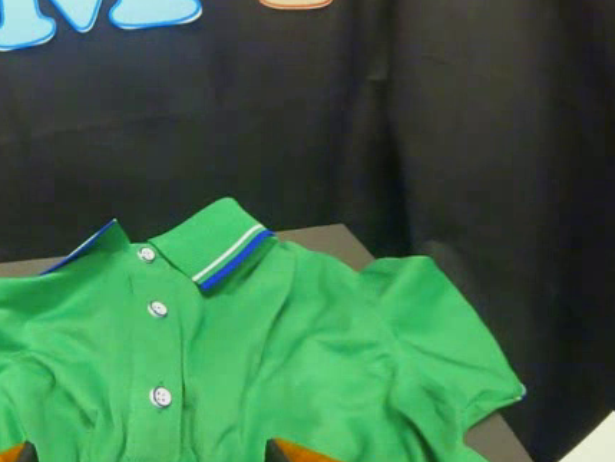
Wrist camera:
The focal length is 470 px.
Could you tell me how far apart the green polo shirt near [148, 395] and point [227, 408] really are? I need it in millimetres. About 34mm
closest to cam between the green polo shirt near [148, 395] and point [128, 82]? The green polo shirt near [148, 395]
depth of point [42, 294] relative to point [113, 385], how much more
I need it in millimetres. About 33mm
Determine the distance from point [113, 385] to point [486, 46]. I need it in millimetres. About 876mm
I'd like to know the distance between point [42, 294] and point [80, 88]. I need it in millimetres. About 631mm
